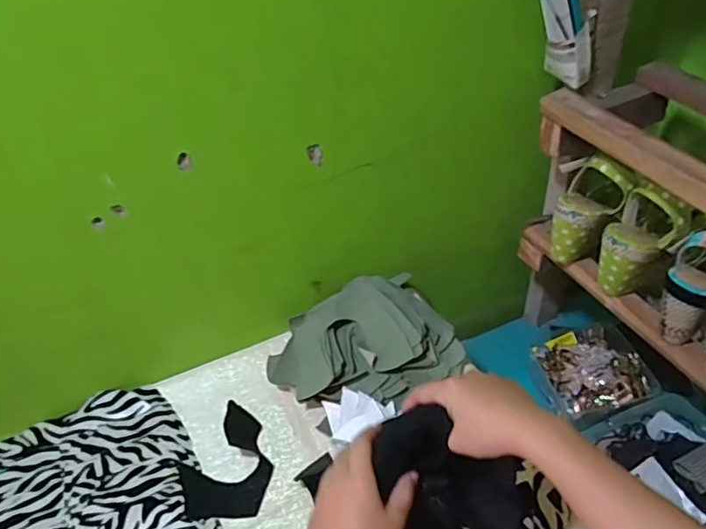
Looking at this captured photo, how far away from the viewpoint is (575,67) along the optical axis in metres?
0.716

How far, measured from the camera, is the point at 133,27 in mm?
571

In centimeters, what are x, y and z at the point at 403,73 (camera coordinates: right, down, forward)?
(6.5, -23.0, 72.5)

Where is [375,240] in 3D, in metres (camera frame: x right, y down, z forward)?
(0.035, -0.032, 0.838)

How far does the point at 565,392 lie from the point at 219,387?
511mm

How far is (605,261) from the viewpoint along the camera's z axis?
0.685m

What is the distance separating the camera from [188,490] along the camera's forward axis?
66.5 cm

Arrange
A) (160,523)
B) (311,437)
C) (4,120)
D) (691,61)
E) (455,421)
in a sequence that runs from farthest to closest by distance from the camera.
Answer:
(691,61) > (311,437) > (160,523) > (4,120) > (455,421)

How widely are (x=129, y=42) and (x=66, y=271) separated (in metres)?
0.264

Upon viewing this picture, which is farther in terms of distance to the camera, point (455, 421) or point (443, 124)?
point (443, 124)

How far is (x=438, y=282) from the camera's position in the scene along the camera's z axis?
0.951m

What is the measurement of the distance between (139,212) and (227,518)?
1.197ft

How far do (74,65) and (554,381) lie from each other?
0.725 meters

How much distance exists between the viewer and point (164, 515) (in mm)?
642

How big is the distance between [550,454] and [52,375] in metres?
0.639

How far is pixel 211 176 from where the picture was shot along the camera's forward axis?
68.1 cm

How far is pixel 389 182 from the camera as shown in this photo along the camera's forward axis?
2.609ft

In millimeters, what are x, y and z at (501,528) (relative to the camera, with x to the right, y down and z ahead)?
(142, 252, 506)

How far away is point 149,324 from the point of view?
0.748m

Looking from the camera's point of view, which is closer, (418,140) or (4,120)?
(4,120)

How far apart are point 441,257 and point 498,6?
0.369m

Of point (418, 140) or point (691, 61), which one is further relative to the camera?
point (691, 61)

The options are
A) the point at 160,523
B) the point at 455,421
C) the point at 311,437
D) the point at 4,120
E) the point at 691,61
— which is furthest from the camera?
the point at 691,61
